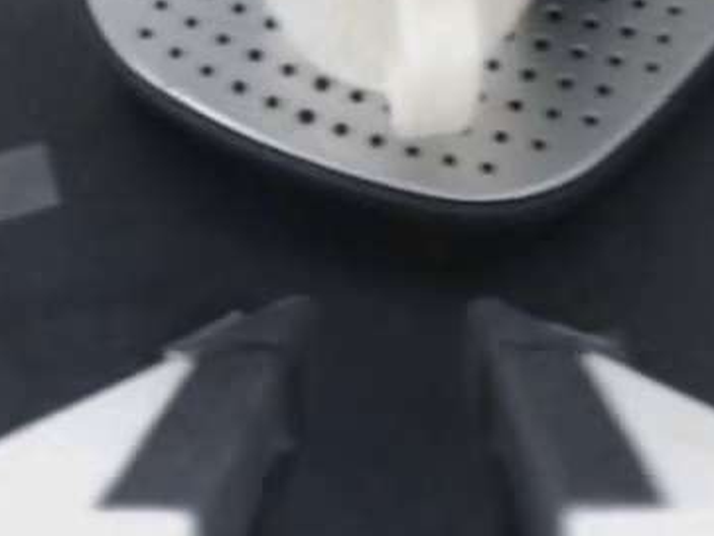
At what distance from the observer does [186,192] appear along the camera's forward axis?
1.106 feet

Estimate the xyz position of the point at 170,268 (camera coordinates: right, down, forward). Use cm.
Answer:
(-4.9, 0.0, 33.0)

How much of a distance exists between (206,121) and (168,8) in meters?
0.032

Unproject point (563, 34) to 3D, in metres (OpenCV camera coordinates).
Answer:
(0.051, -0.058, 0.313)

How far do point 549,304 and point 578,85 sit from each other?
5.7 centimetres

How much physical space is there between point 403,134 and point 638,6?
8.3cm

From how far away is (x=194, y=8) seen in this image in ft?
1.038

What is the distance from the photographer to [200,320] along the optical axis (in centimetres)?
32.4

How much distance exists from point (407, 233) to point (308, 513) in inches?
3.07

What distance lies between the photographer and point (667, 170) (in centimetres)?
33.7

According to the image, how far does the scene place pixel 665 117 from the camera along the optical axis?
31.0 cm

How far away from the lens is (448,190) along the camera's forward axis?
300 millimetres

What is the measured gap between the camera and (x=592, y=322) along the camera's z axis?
1.060ft

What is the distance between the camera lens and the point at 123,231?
33.3 centimetres

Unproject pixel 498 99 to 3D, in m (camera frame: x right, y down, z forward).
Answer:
(0.034, -0.041, 0.308)

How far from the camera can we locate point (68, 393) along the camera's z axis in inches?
12.56

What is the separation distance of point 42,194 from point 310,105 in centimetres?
8.0
